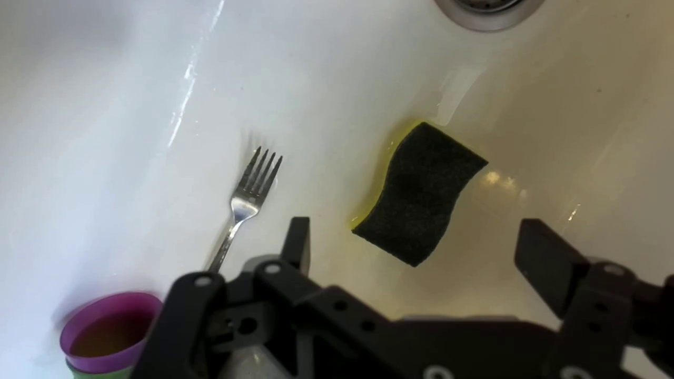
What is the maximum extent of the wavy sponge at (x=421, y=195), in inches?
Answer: Approximately 5 in.
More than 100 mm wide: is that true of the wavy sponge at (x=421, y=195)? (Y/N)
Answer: N.
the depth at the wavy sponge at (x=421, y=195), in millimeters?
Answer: Approximately 336 mm.
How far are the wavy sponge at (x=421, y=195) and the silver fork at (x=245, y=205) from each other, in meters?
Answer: Approximately 0.16 m.
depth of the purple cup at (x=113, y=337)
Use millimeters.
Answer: Approximately 340 mm.
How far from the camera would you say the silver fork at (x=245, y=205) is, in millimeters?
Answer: Approximately 343 mm.
